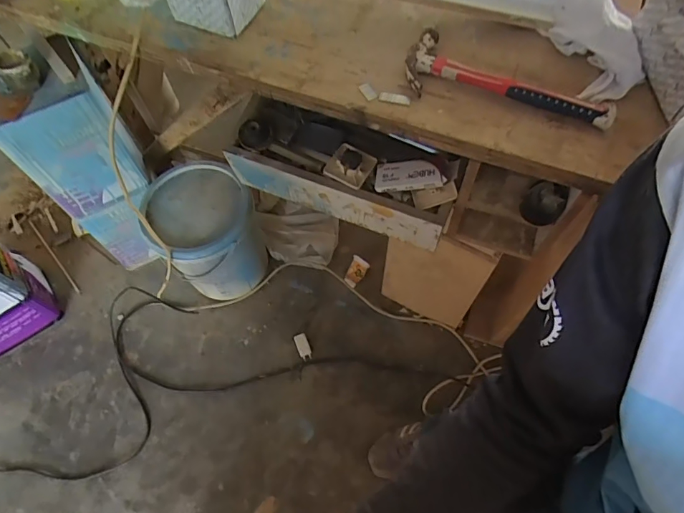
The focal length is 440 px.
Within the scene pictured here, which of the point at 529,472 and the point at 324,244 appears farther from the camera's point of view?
the point at 324,244

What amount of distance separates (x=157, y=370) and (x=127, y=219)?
46.1cm

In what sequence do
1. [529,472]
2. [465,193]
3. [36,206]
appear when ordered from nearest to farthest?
[529,472] → [465,193] → [36,206]

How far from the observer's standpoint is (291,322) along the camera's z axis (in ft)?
4.553

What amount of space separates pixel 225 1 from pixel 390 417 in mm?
1055

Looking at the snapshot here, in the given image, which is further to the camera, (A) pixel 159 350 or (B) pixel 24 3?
(A) pixel 159 350

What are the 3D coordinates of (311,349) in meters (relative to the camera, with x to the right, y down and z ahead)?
(-0.094, 0.284, 1.348)

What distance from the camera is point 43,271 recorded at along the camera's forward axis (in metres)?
1.465

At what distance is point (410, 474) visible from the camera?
1.365 ft

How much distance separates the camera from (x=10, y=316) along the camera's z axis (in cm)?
127.0

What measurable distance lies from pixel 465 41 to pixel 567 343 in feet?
2.040

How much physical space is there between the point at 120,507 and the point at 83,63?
1180 mm

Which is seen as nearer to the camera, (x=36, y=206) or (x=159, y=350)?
(x=159, y=350)

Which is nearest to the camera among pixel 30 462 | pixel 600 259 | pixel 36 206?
pixel 600 259

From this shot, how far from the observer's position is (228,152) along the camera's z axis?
88.8 cm

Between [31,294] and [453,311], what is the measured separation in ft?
4.033

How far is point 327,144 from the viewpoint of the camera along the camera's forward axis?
907mm

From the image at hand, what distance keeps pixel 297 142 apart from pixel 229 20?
0.246m

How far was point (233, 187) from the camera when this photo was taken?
1.217m

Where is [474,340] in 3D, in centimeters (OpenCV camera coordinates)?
(39.8, 25.3, 132.5)

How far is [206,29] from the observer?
79.9 cm

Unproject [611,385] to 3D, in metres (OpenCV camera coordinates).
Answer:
(0.180, 0.086, 0.295)

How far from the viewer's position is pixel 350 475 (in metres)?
1.176
